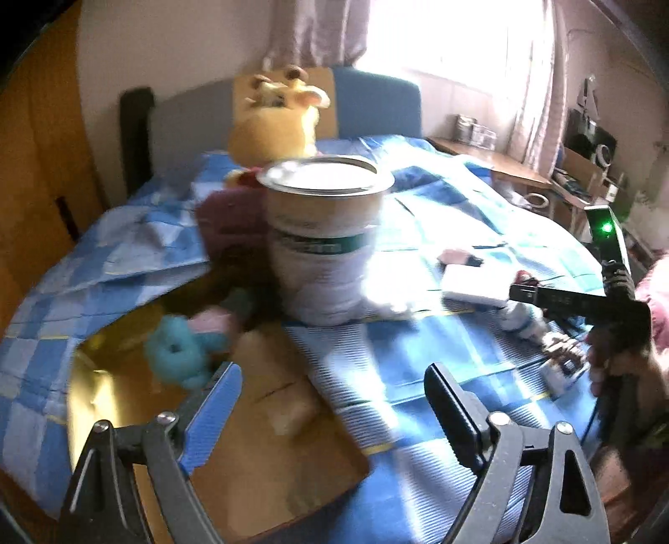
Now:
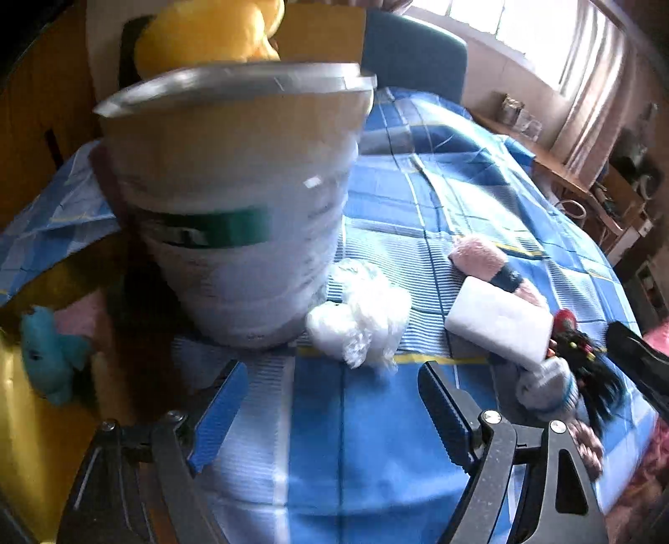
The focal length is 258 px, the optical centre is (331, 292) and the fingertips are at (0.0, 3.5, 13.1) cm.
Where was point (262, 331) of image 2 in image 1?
[349, 305]
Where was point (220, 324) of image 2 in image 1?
[329, 300]
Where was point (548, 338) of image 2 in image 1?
[507, 286]
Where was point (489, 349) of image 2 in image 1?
[472, 300]
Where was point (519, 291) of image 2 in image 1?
[484, 266]
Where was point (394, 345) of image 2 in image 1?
[416, 308]
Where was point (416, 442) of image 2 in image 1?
[446, 358]
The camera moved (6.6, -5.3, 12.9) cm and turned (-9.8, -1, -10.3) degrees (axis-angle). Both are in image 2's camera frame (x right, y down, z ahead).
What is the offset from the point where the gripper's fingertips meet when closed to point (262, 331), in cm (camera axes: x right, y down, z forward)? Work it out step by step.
In image 1: (349, 305)
Lens distortion: small
Without the rotation = (349, 305) rotated by (9.8, 1, 10.3) degrees = (355, 264)
Disparity in x = 355 - 262 = 93 px
Pixels from centre = 355 - 331 = 24 px
Depth = (focal length * move right - pixels from centre * move ahead) / disparity = (258 * 6.6 - 24 * 12.9) / 93 = (1702.8 - 309.6) / 93 = 1393.2 / 93 = 15.0 cm
Right of the camera ≈ -4.2 cm
Down from the camera ≈ 2.3 cm
From the fingertips = (right, down, depth) - fingertips = (-4.2, 2.3, 15.0) - (0.0, 3.5, 13.1) = (-4.2, -1.2, 1.9) cm
Between the fingers? no
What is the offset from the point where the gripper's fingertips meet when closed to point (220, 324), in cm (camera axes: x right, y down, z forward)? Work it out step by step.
In image 1: (329, 300)
Lens distortion: small
Without the rotation = (329, 300) rotated by (9.8, 1, 10.3) degrees = (336, 256)
Disparity in x = 336 - 220 = 116 px
Pixels from centre = 336 - 331 = 5 px
Depth = (focal length * move right - pixels from centre * move ahead) / disparity = (258 * 6.6 - 5 * 12.9) / 116 = (1702.8 - 64.5) / 116 = 1638.3 / 116 = 14.1 cm
Right of the camera ≈ -6.6 cm
Down from the camera ≈ 1.9 cm
From the fingertips = (right, down, depth) - fingertips = (-6.6, 1.9, 14.1) - (0.0, 3.5, 13.1) = (-6.6, -1.6, 1.0) cm
Between the fingers? no
